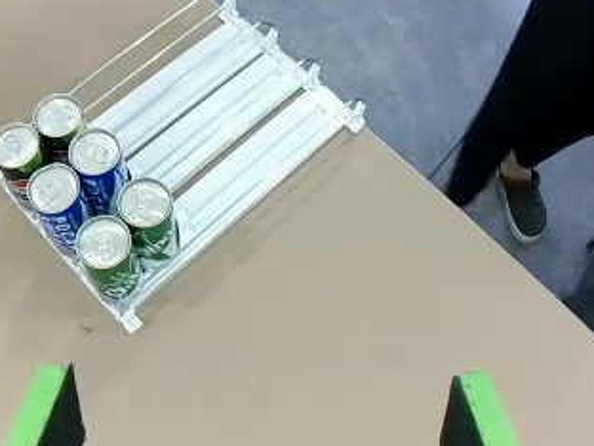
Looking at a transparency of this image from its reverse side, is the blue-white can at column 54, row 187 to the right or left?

Right.

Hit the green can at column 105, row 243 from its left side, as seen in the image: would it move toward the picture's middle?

Yes.

